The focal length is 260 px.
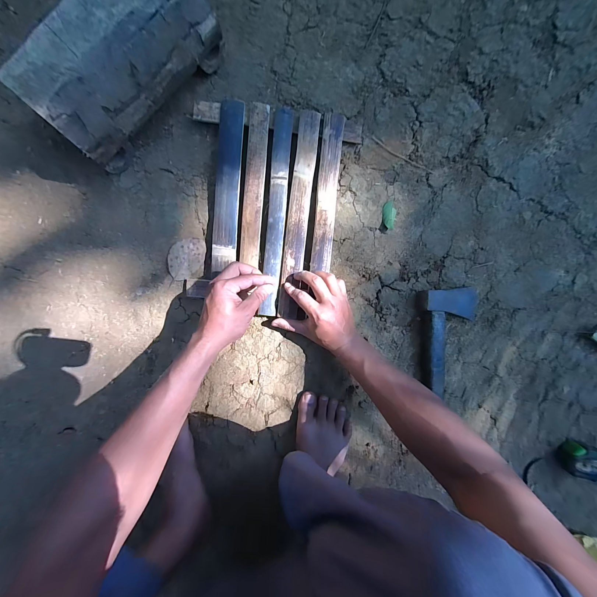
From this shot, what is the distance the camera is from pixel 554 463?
54.9 centimetres

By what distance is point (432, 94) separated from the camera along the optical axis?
47.0cm

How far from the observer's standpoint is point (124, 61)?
13.89 inches

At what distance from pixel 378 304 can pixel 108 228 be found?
51.4 centimetres

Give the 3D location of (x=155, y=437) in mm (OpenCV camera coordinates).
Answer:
(-162, 158, 293)

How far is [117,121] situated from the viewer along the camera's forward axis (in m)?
0.39

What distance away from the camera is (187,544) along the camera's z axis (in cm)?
41.9

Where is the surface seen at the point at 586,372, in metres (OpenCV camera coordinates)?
(0.580, 0.150, 0.521)

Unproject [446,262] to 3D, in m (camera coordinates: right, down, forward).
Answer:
(0.285, -0.069, 0.498)

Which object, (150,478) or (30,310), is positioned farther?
(30,310)

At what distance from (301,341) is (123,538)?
332 millimetres

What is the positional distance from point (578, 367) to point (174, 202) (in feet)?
2.77

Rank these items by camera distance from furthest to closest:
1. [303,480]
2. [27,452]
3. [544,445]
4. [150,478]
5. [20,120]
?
[544,445] > [27,452] > [20,120] > [303,480] > [150,478]

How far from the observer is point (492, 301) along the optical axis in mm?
513

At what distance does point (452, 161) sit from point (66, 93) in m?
0.61

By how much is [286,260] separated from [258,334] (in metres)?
0.15

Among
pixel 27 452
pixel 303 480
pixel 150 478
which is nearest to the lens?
pixel 150 478

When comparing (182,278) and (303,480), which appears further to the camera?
(182,278)

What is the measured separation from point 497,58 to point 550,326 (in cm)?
51.5

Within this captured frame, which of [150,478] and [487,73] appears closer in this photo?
[150,478]

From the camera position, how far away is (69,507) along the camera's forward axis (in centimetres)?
24.2

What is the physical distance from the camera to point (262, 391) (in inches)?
18.78

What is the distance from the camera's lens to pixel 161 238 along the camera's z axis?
462 mm
